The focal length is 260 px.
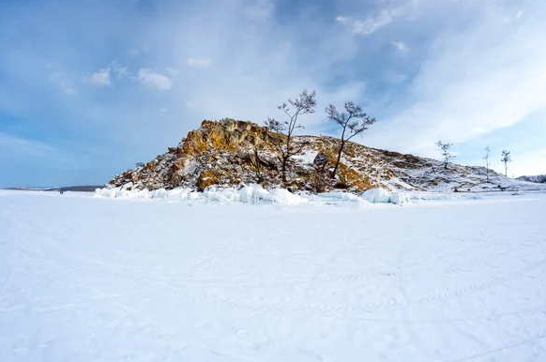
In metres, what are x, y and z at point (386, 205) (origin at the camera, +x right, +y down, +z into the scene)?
(7.89, 1.74, 18.17)

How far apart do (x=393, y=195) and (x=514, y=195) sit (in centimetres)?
1989

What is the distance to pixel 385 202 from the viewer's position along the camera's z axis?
19.5 metres

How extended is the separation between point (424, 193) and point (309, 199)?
19610 millimetres

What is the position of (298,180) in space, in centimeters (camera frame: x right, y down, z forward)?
(277, -5, 2814)

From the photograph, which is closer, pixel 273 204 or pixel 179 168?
pixel 273 204

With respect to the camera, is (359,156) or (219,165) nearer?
(219,165)

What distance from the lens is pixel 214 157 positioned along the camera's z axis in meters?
29.7

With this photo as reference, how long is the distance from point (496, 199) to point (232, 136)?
1208 inches

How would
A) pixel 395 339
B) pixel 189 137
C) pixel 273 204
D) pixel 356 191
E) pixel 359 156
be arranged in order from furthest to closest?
pixel 359 156, pixel 189 137, pixel 356 191, pixel 273 204, pixel 395 339

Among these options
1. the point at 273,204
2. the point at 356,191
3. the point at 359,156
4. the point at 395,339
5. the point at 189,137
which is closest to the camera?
the point at 395,339

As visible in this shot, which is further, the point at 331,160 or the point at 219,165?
the point at 331,160

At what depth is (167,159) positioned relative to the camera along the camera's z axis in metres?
32.0

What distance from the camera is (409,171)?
53187 millimetres

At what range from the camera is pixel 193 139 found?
32761 mm

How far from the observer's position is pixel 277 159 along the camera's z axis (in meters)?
33.4

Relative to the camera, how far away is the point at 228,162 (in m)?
29.6

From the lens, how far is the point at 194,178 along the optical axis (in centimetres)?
2717

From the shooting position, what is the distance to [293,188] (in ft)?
84.6

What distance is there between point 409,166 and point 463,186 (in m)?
11.8

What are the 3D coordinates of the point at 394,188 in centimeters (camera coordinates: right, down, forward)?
(1670, 97, 3579)

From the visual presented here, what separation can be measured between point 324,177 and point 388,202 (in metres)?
9.90

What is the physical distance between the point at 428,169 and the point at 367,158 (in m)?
14.7
